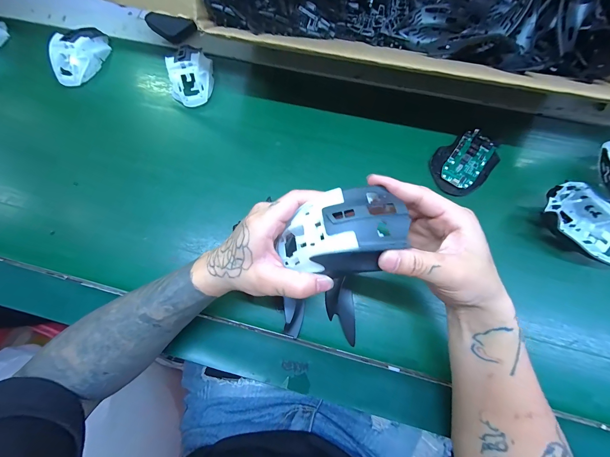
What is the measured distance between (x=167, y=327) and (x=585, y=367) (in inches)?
18.31

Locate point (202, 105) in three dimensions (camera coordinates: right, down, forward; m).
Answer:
(-0.163, -0.196, 0.411)

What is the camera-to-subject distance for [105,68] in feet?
1.448

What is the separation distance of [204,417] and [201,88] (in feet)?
1.685

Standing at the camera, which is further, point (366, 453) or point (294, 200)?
point (366, 453)

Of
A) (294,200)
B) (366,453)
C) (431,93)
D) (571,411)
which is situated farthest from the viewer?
(431,93)

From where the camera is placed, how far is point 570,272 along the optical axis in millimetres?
321

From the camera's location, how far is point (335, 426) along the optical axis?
1.275 feet

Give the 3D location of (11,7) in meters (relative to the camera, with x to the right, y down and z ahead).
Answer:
(-0.629, -0.473, 0.553)

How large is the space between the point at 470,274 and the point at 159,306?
0.886 ft

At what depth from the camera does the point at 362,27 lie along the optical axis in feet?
1.236

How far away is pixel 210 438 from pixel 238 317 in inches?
8.43

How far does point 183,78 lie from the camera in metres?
0.399

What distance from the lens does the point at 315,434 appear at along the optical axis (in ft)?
1.243

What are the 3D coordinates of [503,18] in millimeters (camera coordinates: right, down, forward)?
(246, -260, 320)

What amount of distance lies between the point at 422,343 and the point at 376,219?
0.698 ft

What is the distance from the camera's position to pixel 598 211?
0.315m

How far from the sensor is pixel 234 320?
0.326 metres

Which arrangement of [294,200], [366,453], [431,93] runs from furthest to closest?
1. [431,93]
2. [366,453]
3. [294,200]

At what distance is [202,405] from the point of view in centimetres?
40.9

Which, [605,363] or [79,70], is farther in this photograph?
[79,70]

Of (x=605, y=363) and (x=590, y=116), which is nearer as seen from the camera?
(x=605, y=363)

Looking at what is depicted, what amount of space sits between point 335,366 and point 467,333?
0.146m
